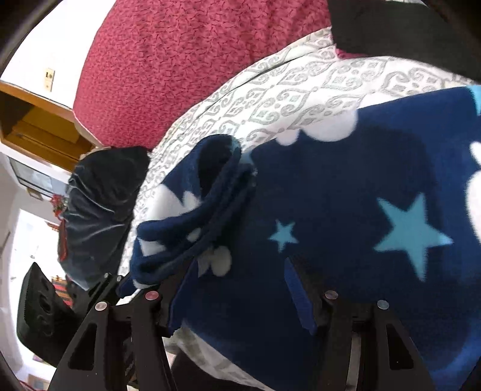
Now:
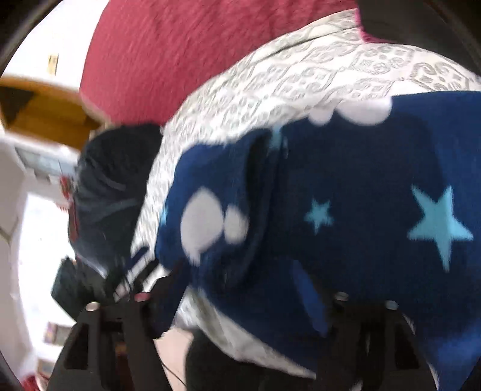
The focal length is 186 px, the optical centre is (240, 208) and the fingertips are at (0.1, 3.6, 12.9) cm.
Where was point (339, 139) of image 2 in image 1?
[306, 157]
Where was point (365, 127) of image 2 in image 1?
[331, 144]
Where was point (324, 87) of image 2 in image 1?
[298, 108]
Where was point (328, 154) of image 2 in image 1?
[292, 173]
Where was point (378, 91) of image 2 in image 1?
[349, 107]
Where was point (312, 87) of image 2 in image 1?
[287, 110]
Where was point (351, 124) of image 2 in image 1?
[318, 141]
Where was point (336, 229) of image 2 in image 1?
[300, 247]
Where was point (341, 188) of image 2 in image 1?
[302, 205]
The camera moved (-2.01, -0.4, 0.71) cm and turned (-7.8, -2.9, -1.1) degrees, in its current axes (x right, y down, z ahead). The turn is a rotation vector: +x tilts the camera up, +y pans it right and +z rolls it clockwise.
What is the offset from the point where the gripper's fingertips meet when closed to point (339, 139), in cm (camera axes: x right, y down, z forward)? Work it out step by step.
In image 1: (306, 157)
Lens distortion: too large to triangulate
Estimated depth ≈ 13.5 cm
Right of the camera ≈ 8.5 cm
Down from the camera ≈ -6.0 cm
Offset = (right, down, depth) − fingertips = (8.5, -6.0, 13.5) − (0.1, 3.6, 12.9) = (8.4, -9.6, 0.6) cm
Between the fingers? no
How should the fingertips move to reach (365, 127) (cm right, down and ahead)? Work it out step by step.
In image 1: (331, 144)
Lens distortion: too large to triangulate
Estimated depth ≈ 11.8 cm
Right of the camera ≈ 10.4 cm
Down from the camera ≈ -6.7 cm
Offset = (right, down, depth) − fingertips = (10.4, -6.7, 11.8) − (0.1, 3.6, 12.9) = (10.3, -10.3, -1.1) cm
Between the fingers? no
